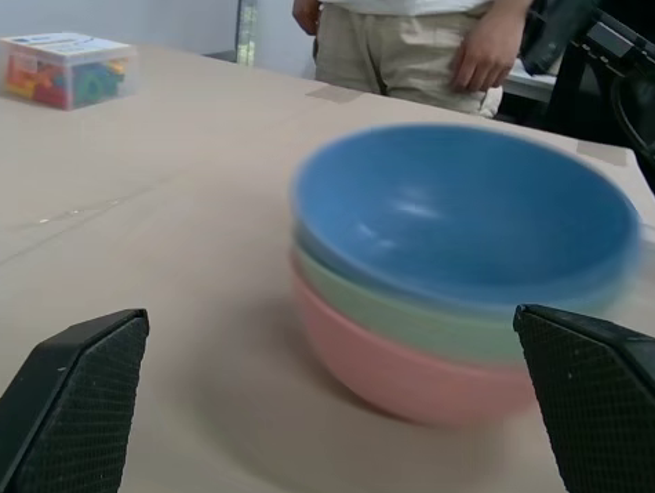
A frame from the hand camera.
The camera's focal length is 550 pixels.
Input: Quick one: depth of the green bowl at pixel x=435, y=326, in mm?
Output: 185
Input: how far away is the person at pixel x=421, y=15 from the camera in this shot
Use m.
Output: 0.98
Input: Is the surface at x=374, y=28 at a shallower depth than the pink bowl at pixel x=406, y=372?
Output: no
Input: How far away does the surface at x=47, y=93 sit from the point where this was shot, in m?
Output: 0.56
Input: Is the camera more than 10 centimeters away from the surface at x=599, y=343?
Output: no
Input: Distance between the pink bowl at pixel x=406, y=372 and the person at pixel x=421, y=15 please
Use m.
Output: 0.91
